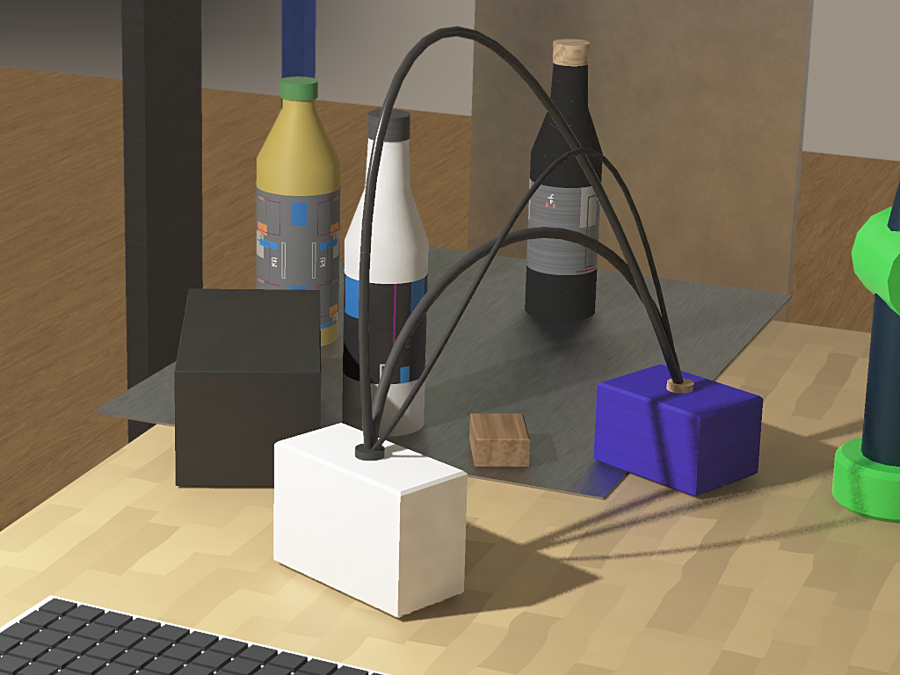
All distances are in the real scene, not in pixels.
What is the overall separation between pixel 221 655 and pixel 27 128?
510.3cm

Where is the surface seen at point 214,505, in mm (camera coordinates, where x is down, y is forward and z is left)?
(112, 1547, 157)

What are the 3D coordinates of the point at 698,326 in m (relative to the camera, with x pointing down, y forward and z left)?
(-0.009, 1.951, -0.208)

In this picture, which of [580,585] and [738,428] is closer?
[580,585]

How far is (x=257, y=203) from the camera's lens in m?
1.85

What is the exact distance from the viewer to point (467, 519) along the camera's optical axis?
1.54m

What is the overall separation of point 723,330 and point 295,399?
50.9 cm

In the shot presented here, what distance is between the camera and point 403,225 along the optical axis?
1.64 m

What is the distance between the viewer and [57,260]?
5.04 m

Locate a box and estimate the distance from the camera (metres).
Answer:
(244, 382), 1.553 metres

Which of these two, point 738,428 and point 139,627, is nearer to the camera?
point 139,627

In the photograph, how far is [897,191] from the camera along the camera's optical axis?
1.52m

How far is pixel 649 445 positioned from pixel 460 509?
0.24 m

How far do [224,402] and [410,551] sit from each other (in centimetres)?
23.8

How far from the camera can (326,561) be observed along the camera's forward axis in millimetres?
1418

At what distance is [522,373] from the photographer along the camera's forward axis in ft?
5.98

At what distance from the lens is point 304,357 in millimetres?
1583

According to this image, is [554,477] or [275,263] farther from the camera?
[275,263]
